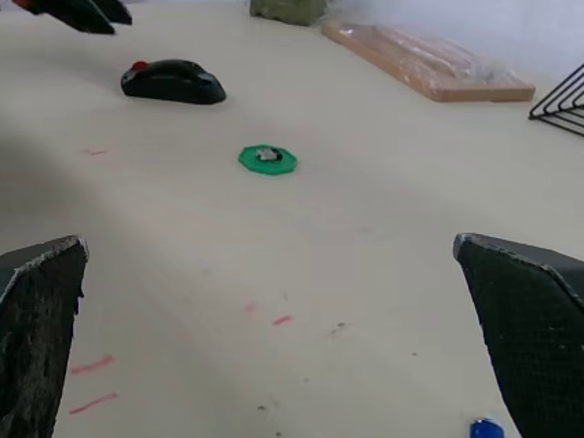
Because of the black mouse, which side of the frame is the safe lane, right or left?
Right.
To back away from the black mouse, should the gripper move toward the left or right side of the image?
Right.
